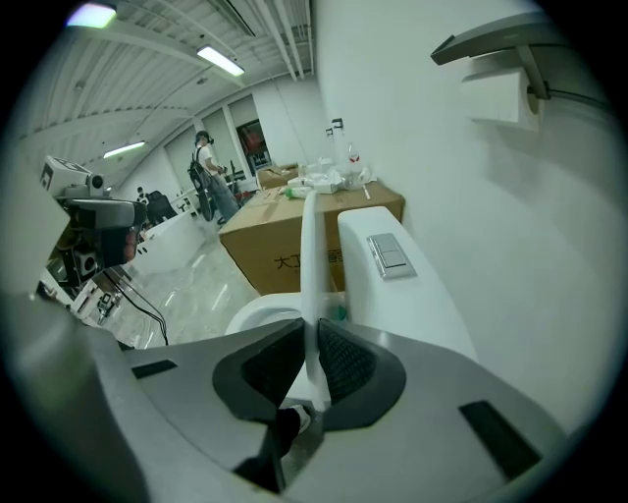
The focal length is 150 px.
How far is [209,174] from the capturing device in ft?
5.487

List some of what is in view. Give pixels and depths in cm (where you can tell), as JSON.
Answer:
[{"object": "white tank", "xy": [413, 305], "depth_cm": 13.7}, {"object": "toilet lid", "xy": [308, 242]}, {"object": "toilet bowl", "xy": [258, 312], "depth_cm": 54.4}, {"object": "cardboard box", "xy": [264, 250], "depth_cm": 66.2}]

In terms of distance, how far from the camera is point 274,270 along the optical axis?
746mm

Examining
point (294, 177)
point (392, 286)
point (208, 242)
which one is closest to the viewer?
point (392, 286)

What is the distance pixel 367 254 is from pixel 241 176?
4.584m

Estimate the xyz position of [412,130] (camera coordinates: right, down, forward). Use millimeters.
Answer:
(282, -338, 309)

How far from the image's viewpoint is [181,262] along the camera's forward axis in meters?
1.689

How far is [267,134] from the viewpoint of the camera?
9.733ft

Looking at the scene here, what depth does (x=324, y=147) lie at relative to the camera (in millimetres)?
3127

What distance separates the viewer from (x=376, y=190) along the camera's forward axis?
61.1 cm

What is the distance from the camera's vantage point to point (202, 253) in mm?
1843

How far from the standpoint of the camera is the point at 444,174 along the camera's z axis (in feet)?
0.865

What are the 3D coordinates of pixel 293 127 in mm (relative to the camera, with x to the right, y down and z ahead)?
(-475, -2831, 2877)

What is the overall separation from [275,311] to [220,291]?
99.0cm

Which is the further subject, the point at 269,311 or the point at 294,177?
the point at 294,177

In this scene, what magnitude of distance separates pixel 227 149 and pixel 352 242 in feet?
15.428

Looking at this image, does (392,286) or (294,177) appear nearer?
(392,286)

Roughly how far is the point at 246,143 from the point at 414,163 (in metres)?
4.357
